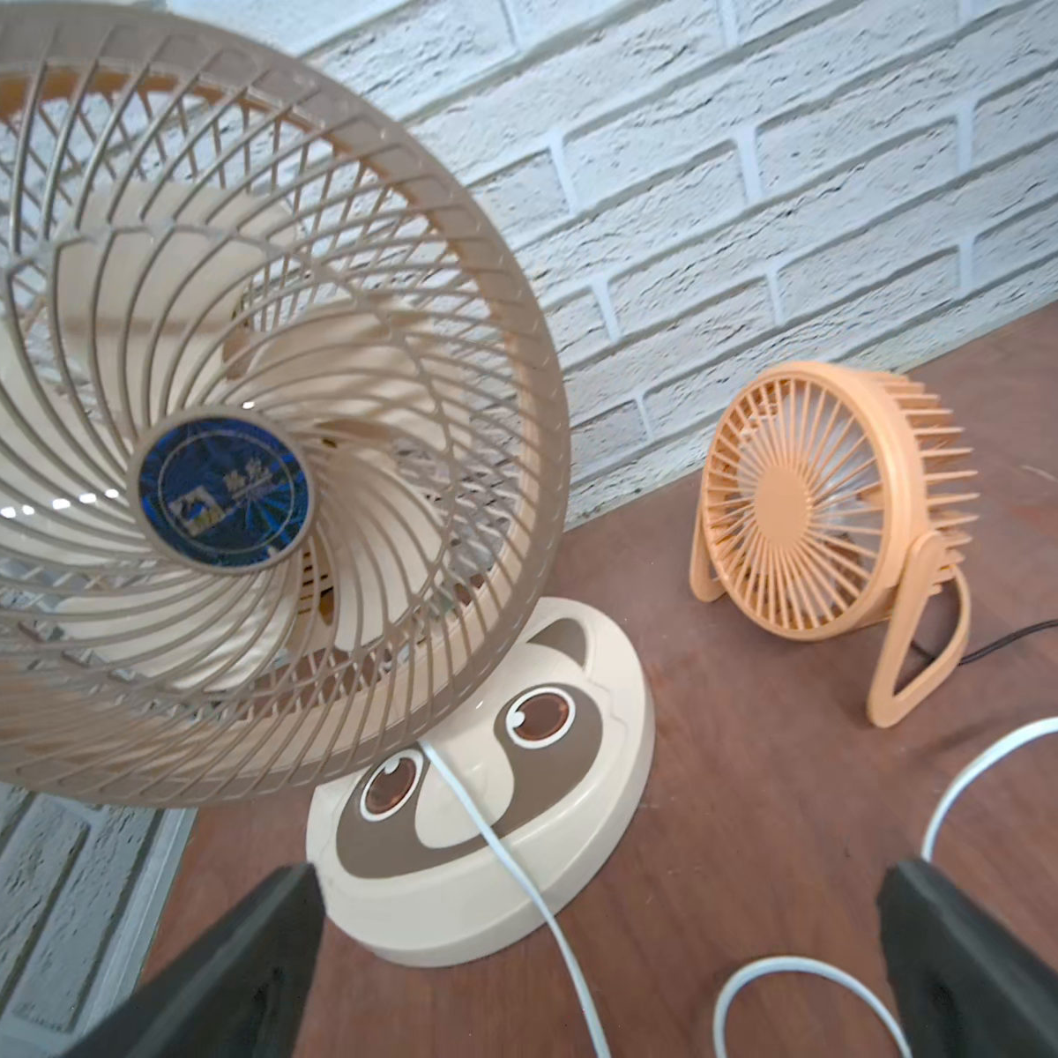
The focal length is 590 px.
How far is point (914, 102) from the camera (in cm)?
43.8
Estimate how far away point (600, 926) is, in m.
0.26
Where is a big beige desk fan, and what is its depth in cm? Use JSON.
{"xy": [153, 475], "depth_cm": 17.8}
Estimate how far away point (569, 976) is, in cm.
25.4
